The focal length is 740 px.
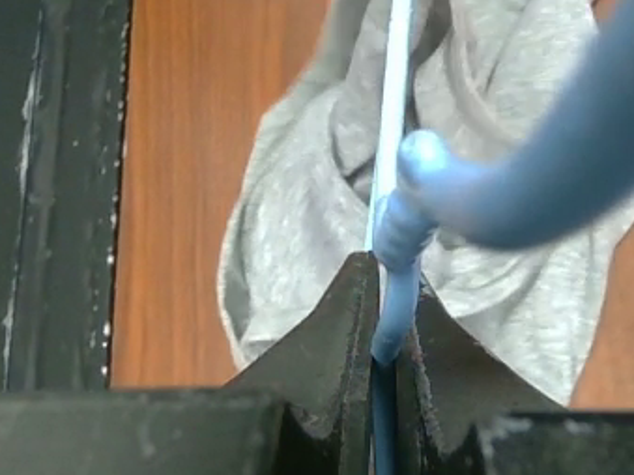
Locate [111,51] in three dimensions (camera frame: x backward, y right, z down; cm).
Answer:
(-49.0, -13.5, -12.3)

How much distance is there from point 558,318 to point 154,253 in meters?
0.238

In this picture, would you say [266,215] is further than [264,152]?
No

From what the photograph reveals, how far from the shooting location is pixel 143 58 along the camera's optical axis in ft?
1.595

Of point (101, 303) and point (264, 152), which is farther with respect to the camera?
point (101, 303)

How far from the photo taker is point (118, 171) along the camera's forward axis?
0.472 meters

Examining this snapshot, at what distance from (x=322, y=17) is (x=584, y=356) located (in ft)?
0.844

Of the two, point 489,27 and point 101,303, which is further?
point 101,303

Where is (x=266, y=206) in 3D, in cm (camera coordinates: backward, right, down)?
(-36.9, -2.4, -1.6)

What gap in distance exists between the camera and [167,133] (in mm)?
470

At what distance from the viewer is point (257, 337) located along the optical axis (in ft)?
1.159

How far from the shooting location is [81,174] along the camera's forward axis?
18.71 inches

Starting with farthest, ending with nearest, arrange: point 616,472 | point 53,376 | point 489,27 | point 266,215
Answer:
point 53,376
point 489,27
point 266,215
point 616,472

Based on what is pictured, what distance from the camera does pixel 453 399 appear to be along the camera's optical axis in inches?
3.05

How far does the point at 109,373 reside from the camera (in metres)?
0.448

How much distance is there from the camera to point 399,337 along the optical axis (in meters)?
0.101

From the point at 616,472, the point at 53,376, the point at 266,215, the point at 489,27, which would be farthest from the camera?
the point at 53,376

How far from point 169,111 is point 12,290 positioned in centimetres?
14.4

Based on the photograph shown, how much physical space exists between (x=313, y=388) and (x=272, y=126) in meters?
0.343

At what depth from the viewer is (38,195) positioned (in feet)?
1.567

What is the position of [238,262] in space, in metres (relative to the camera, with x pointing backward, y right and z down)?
(-0.384, -0.039, 0.012)

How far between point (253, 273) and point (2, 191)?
0.213 metres

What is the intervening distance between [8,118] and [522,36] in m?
0.331
